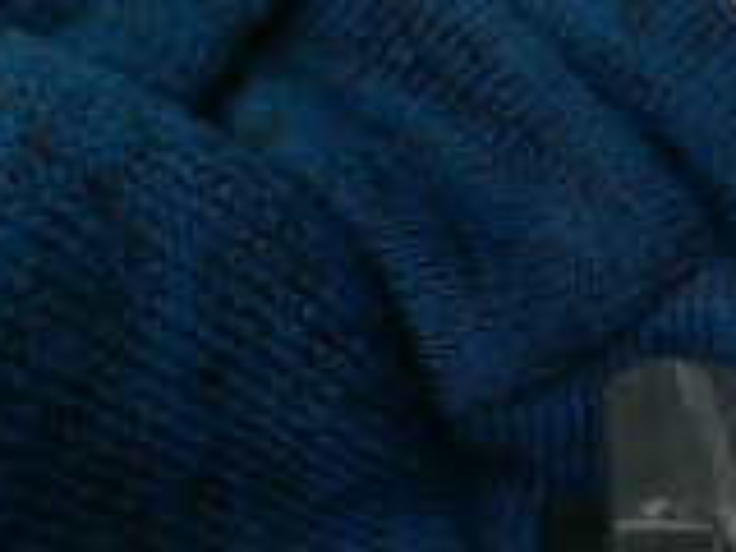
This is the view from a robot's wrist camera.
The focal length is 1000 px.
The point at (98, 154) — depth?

8.5 cm

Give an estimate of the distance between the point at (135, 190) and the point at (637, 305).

4.7 cm

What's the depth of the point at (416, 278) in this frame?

9.8 cm

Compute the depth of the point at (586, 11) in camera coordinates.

12.6 cm

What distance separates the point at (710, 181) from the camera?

10.1 cm

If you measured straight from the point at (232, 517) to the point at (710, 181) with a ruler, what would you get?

5.7 cm

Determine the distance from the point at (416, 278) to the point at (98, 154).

3.0 cm

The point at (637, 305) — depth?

9.7 cm

